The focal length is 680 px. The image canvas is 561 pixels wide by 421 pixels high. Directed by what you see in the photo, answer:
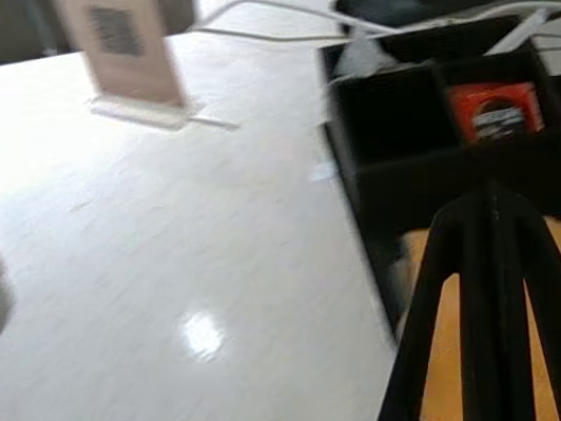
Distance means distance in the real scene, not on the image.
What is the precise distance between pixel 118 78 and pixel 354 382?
0.384m

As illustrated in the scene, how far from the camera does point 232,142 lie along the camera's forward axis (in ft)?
1.918

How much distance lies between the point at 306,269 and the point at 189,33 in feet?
1.153

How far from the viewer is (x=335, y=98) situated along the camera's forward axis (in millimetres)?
477

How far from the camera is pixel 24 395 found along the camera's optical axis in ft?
1.477

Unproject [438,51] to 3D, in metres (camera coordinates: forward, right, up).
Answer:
(0.509, 0.119, 0.122)

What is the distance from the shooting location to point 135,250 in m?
0.519

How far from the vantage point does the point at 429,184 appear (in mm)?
452

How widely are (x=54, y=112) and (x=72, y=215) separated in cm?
15.1

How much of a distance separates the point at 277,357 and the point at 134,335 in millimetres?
99

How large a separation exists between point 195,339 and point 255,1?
41.9cm

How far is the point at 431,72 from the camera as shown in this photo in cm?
47.5

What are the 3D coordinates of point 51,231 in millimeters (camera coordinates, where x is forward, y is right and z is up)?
(552, -168, -17)

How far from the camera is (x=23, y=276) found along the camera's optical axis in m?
0.524

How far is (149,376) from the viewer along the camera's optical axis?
1.439 ft

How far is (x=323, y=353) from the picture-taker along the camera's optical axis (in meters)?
0.419

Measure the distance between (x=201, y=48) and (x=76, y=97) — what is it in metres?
0.124

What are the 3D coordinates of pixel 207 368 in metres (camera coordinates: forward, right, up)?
(0.432, -0.044, -0.098)
